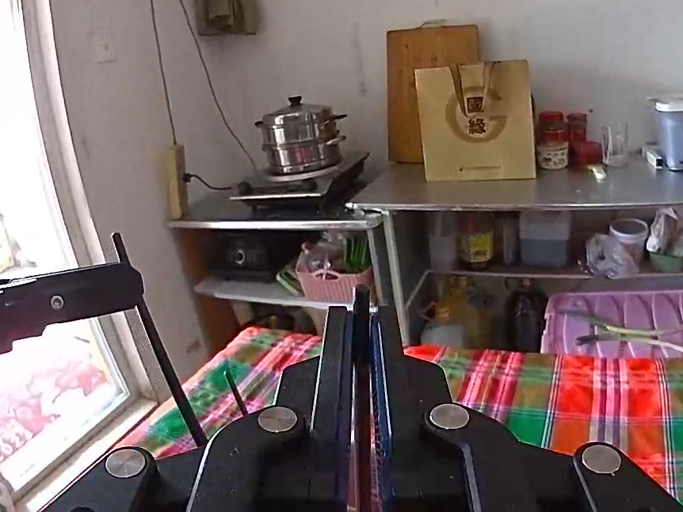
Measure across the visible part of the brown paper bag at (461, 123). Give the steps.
Real span ~ 30.6 cm
Edges: (421, 127), (532, 118)
Span in pixels = sqrt((532 - 421)**2 + (127 - 118)**2) = 111 px
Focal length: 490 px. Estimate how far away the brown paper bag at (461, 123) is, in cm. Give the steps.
Depth = focal length * real span / span in pixels = 490 * 30.6 / 111 = 135.1 cm
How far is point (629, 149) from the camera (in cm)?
133.8
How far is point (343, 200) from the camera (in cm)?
140.3
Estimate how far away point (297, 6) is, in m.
1.656
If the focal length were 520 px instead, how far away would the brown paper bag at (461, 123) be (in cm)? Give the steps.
Depth = focal length * real span / span in pixels = 520 * 30.6 / 111 = 143.4 cm
